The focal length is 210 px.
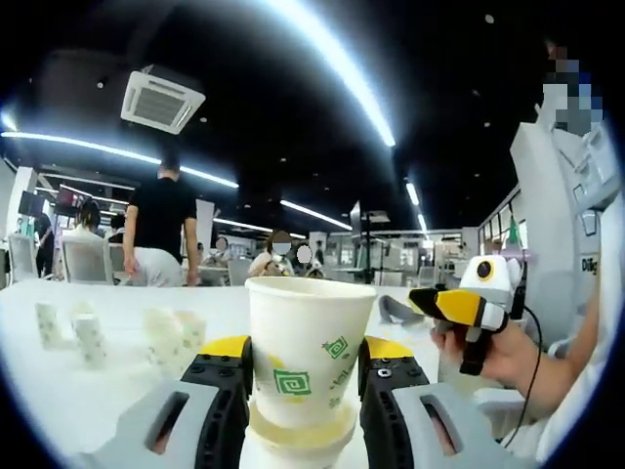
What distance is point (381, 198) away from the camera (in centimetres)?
453.7

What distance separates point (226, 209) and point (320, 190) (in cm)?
262.5

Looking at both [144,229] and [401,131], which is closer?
[144,229]

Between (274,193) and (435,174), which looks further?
(274,193)

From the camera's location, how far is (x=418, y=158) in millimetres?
2816

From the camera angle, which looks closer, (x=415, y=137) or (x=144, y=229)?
(x=144, y=229)

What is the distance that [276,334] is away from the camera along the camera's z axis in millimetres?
82

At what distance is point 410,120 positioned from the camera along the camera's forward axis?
2017 mm

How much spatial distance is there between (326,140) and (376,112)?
96.2 cm

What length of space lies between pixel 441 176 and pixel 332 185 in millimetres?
2221

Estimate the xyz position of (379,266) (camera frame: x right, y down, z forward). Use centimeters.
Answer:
(162.6, 50.5, 470.9)

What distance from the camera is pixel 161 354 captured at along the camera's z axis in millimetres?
190

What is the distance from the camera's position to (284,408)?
0.085m

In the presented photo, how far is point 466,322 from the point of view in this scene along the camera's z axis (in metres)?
0.119

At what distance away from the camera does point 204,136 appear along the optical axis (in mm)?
2401

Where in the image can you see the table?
(58, 390)

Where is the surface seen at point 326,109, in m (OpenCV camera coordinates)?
(0.186, -1.580, 2.050)

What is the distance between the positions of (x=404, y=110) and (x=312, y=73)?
114.8 cm
